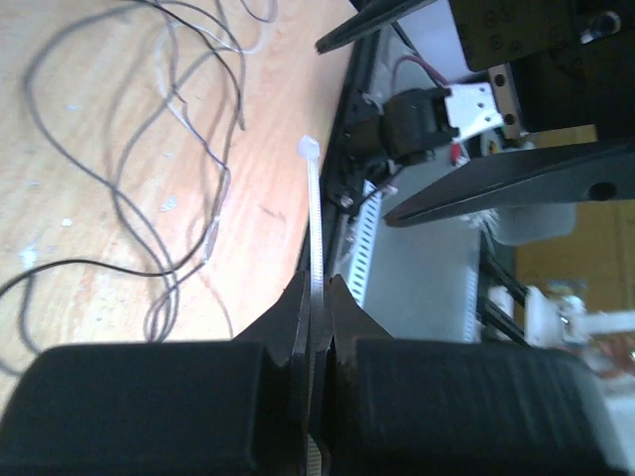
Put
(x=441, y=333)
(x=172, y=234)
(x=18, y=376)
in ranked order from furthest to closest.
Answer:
1. (x=441, y=333)
2. (x=172, y=234)
3. (x=18, y=376)

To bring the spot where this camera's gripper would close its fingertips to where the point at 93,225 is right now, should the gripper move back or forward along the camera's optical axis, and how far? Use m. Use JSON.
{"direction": "forward", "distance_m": 0.161}

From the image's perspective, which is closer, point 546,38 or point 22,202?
point 546,38

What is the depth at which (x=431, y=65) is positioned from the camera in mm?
786

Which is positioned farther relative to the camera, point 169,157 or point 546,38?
point 169,157

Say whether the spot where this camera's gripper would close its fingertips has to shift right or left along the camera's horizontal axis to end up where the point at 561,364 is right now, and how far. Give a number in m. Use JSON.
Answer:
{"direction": "right", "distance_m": 0.027}

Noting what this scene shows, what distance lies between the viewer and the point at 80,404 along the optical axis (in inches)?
1.23

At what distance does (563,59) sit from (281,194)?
332mm

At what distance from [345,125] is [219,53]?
19.8cm

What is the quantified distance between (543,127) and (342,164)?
1.178 ft

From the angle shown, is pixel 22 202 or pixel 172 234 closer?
pixel 22 202

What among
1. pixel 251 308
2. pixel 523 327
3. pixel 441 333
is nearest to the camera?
pixel 251 308

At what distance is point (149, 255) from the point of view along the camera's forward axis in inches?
13.41

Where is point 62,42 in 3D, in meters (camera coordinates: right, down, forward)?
(-0.205, -0.157, 0.307)

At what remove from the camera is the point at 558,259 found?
3447 millimetres

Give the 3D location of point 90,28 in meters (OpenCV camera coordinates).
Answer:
(-0.192, -0.178, 0.325)

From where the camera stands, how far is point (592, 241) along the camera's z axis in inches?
129.68

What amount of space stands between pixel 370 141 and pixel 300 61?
0.461 ft

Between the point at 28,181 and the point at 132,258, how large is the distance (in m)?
0.09

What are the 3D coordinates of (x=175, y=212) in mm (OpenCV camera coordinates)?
(-134, -24, 362)

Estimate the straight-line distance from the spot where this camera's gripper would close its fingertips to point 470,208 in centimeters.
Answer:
7.4

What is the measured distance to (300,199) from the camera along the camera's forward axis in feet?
1.59

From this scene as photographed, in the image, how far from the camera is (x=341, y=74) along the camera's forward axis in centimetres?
57.4

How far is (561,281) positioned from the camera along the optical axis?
3.36 meters

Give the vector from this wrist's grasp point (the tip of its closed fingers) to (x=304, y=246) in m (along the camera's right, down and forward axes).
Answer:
(-0.011, -0.008, 0.331)

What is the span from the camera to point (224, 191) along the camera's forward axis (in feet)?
1.33

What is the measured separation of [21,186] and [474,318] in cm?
80.7
